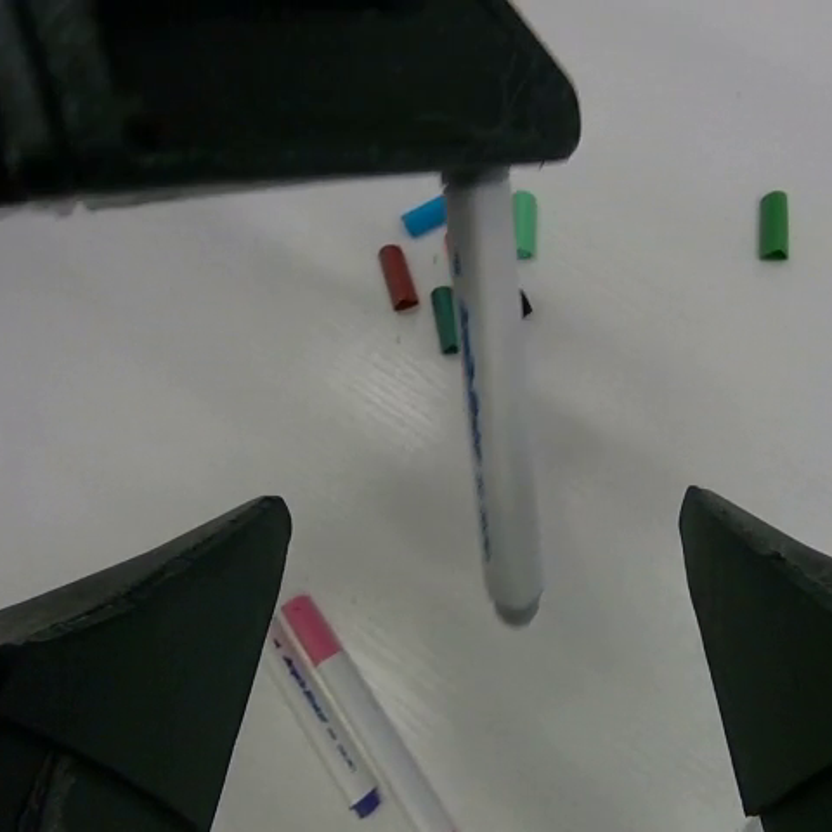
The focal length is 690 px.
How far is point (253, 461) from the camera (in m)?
0.315
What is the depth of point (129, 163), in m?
0.069
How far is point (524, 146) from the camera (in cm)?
11.2
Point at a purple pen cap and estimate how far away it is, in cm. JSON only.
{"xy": [370, 801], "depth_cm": 27.7}
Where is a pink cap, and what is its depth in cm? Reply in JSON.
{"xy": [304, 616], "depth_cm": 29.3}
